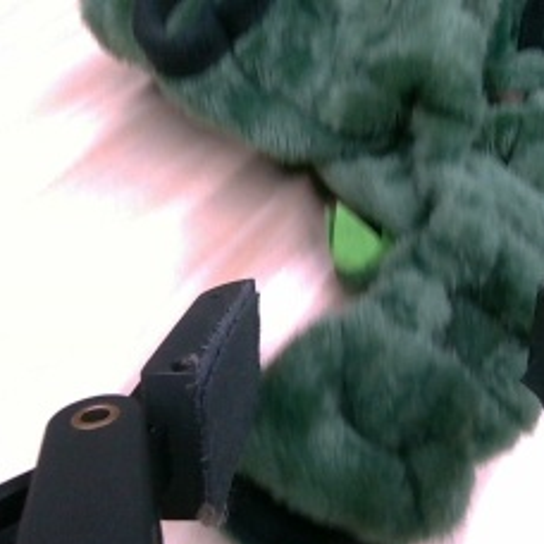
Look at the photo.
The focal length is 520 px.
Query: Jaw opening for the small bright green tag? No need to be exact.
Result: 16 mm
